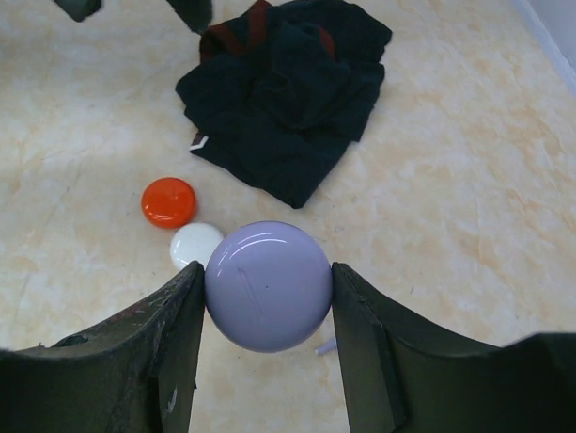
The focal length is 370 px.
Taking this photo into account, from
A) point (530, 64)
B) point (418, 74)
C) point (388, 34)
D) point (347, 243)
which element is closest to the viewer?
point (347, 243)

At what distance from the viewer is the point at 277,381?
11.92 inches

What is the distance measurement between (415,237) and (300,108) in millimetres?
174

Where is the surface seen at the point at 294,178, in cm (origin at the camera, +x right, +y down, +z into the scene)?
(0.6, -3.5, 34.6)

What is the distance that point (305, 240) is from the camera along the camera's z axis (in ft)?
0.456

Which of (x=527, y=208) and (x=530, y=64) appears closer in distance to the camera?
(x=527, y=208)

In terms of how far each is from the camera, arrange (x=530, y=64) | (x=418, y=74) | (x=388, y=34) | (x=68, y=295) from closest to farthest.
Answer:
1. (x=68, y=295)
2. (x=388, y=34)
3. (x=418, y=74)
4. (x=530, y=64)

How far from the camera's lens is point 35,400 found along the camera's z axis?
46 millimetres

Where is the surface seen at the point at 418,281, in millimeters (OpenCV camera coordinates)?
(127, 64, 359)

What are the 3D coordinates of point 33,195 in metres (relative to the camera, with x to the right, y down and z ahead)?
(-0.232, -0.019, 0.329)

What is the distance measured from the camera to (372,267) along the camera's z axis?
0.357 meters

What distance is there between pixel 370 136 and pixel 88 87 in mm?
308

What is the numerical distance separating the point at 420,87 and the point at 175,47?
30.0cm

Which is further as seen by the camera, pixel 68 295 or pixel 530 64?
pixel 530 64

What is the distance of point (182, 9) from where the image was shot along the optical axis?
0.189 m

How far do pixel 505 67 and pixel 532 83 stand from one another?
4.2 centimetres

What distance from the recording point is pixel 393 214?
384 mm

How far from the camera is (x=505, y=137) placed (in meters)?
0.453

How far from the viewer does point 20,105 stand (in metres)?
0.361

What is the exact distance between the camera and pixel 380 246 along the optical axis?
1.204ft

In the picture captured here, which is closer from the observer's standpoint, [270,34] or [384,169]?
[270,34]

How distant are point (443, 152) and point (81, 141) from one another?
39.0 cm

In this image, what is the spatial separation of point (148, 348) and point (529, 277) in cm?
41.6
